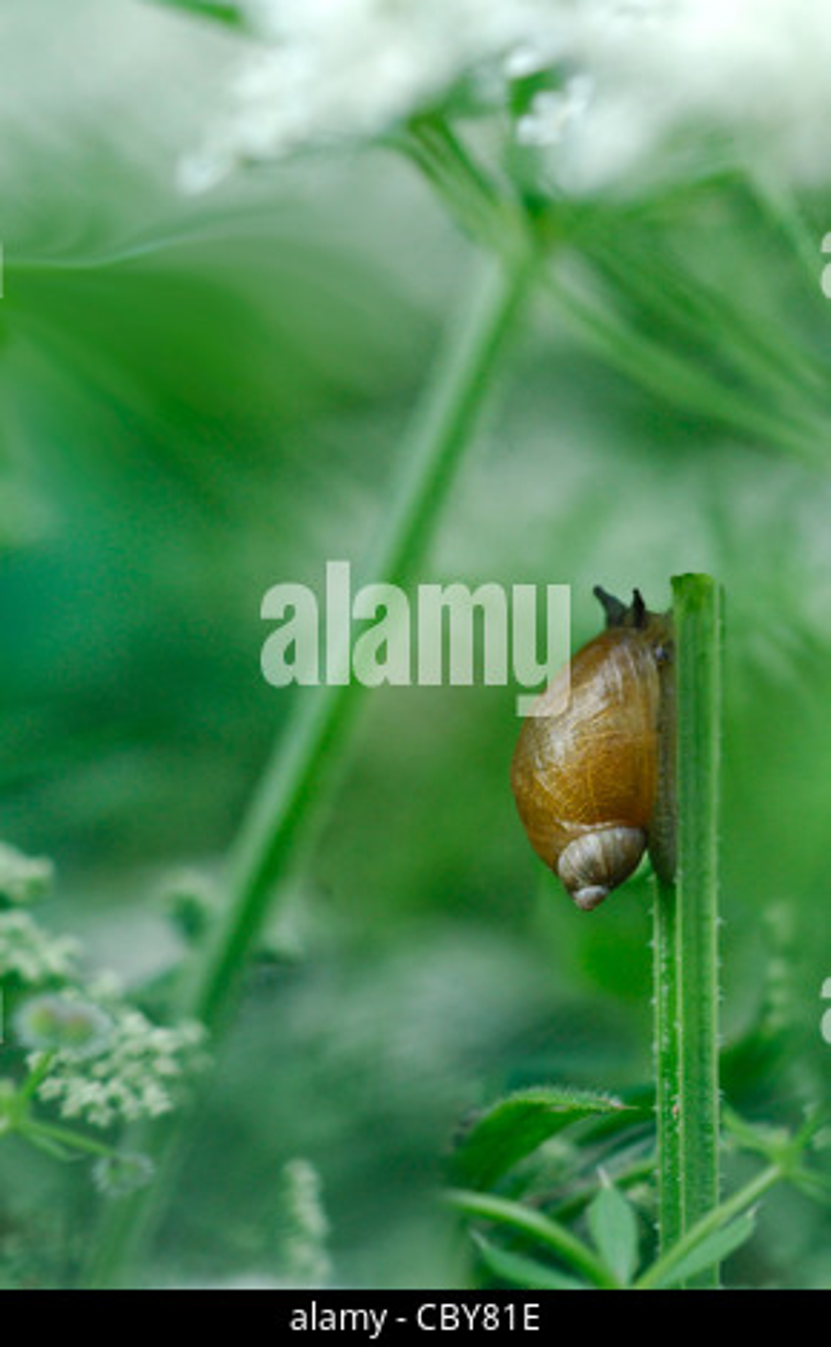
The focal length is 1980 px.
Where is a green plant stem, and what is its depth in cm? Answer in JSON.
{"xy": [325, 715], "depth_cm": 11.5}
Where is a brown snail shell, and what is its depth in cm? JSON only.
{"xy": [597, 755], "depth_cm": 9.9}
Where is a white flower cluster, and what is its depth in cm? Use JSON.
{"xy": [124, 1073], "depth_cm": 10.5}
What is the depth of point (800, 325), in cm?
11.9
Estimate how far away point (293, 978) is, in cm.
11.7
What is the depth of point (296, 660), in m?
0.12
